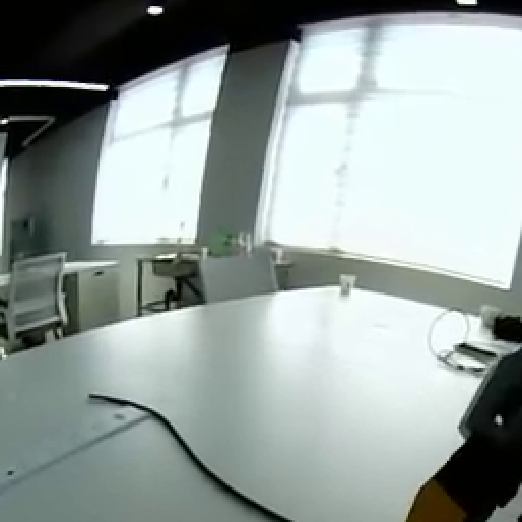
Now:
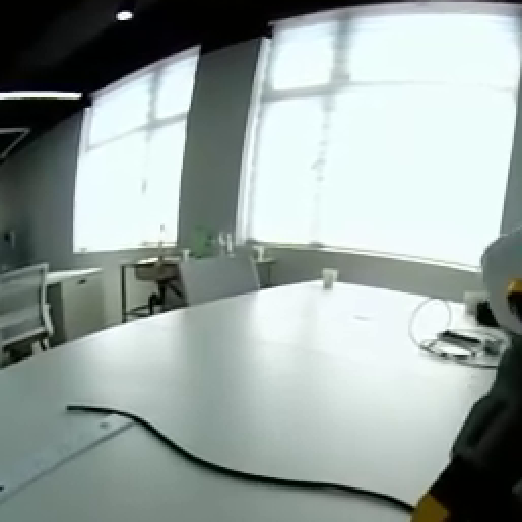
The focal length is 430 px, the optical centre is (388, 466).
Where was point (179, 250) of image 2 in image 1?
[198, 248]
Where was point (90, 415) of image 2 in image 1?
[105, 405]
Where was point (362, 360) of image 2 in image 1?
[378, 367]
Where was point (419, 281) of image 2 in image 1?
[437, 292]
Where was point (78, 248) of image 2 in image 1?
[96, 240]
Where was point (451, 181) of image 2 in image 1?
[472, 194]
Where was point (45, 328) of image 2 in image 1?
[60, 316]
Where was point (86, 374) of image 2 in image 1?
[99, 365]
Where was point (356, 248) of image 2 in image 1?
[375, 256]
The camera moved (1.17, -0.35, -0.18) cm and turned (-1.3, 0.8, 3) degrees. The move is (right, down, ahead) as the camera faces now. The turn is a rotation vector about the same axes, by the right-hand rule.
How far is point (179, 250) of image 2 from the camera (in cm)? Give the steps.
Match in image 1: (198, 248)
Lens distortion: too large to triangulate
Estimated depth ≈ 287.6 cm
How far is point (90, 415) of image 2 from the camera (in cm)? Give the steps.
Match in image 1: (105, 405)
Lens distortion: too large to triangulate
Estimated depth ≈ 56.8 cm
